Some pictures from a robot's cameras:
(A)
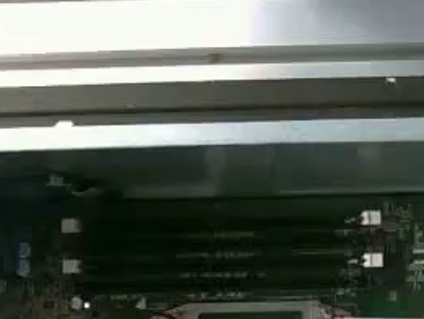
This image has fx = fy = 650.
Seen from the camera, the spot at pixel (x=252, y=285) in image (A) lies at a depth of 12.6 in.
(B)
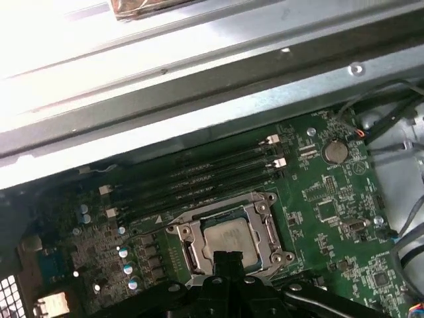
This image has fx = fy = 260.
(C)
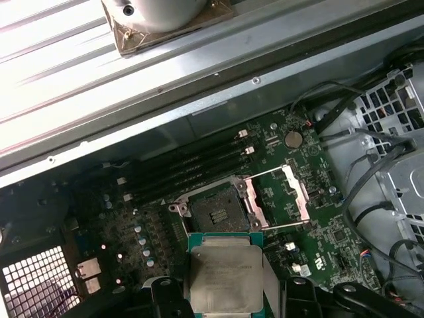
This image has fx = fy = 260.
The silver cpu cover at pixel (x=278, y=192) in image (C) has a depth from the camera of 12.1 in.
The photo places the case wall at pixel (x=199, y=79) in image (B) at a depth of 3.4 in.
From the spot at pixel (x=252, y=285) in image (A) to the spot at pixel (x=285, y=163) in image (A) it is 3.4 in.
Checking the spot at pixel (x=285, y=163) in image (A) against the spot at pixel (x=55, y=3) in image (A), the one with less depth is the spot at pixel (x=285, y=163) in image (A).
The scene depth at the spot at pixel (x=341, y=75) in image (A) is 14.6 in.
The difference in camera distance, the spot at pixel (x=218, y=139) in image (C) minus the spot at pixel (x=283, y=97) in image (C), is 1.7 in.
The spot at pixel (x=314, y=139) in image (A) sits 7.3 in from the camera.
